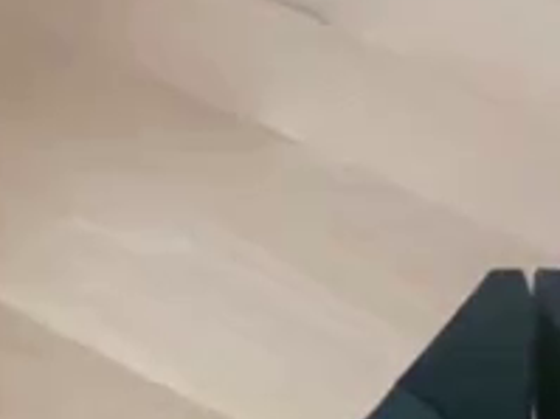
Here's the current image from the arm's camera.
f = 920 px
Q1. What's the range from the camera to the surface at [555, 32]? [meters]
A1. Its depth is about 0.330 meters.

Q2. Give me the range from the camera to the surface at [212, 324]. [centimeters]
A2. Around 31.0 centimeters.

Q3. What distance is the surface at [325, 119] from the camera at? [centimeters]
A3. It's about 33.0 centimeters away.

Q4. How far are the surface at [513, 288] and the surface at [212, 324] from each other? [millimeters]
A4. About 222 millimeters.

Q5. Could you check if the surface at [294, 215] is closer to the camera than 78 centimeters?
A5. Yes

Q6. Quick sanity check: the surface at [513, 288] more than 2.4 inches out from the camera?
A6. Yes

